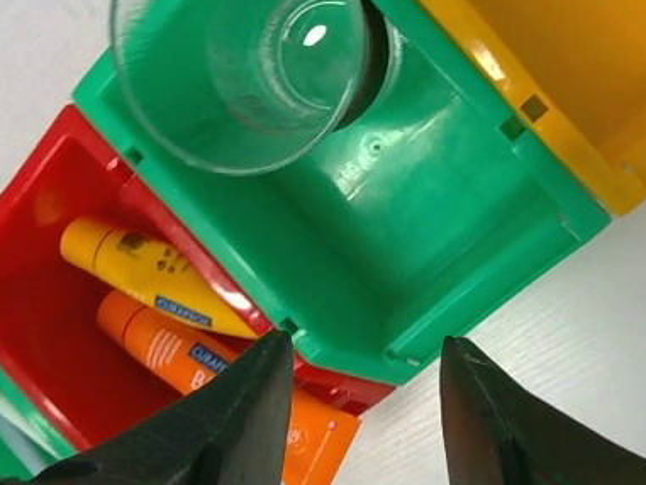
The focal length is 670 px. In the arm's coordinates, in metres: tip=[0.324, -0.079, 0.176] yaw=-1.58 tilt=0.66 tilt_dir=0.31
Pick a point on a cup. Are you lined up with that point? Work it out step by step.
Cup: pixel (239, 31)
Going straight down, the gripper lands at: (456, 219)
Error right in the image ~ -0.085 m
Error up in the image ~ 0.081 m
Image right, in the arm's axes = (cos(yaw), sin(yaw)) = (cos(-1.58), sin(-1.58)) = (-0.009, -1.000)
Image up, in the arm's axes = (-sin(yaw), cos(yaw)) = (1.000, -0.009)
Move = error right * image right + error up * image up = -0.085 * (-0.009, -1.000) + 0.081 * (1.000, -0.009) = (0.082, 0.084) m
Goal = tip + move = (0.324, -0.079) + (0.082, 0.084) = (0.406, 0.005) m
Length of the move = sqrt(0.082**2 + 0.084**2) = 0.117 m
Lined up (within 0.02 m)? 0.117 >= 0.02, so no
